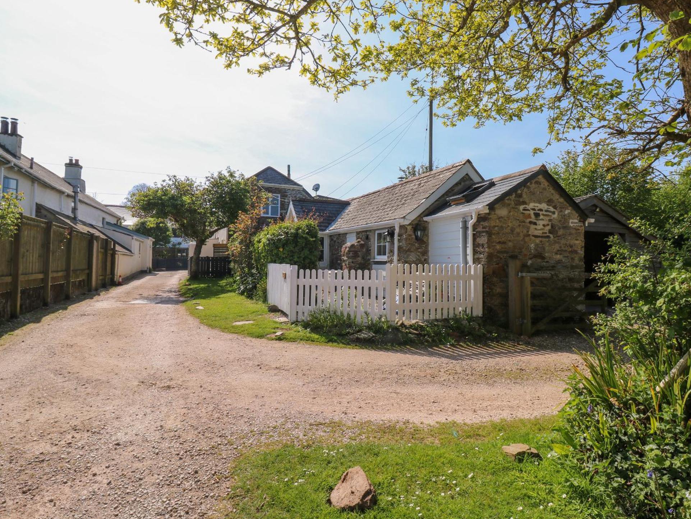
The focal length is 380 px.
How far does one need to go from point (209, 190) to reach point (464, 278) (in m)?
18.0

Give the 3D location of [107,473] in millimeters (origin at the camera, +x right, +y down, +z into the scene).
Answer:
(-1987, 1790, 3171)

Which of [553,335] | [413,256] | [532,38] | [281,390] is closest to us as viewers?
[281,390]

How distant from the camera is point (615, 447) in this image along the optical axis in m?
2.75

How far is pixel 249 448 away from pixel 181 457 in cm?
59

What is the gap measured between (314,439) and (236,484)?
3.17ft

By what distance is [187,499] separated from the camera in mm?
2846

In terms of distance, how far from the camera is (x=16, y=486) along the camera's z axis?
9.78ft

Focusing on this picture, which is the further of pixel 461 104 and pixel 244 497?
pixel 461 104

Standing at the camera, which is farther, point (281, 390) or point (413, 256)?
point (413, 256)

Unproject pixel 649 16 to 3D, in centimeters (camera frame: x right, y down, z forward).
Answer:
(554, -443, 697)

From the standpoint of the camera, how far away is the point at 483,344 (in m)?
8.65

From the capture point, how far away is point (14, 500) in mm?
2811

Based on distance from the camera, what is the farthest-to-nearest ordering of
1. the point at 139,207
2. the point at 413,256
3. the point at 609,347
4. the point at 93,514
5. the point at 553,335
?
the point at 139,207
the point at 413,256
the point at 553,335
the point at 609,347
the point at 93,514

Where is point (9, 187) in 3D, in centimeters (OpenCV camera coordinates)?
(-1518, -327, 1701)

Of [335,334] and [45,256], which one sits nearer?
[335,334]

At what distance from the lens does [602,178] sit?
70.1 feet

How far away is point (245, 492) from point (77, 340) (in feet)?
22.7

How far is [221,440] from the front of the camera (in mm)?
3734

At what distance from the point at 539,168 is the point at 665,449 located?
957 centimetres

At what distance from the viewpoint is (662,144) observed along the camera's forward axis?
6.37 m

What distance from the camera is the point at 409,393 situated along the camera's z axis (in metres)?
5.33

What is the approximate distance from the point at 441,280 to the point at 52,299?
40.0 ft
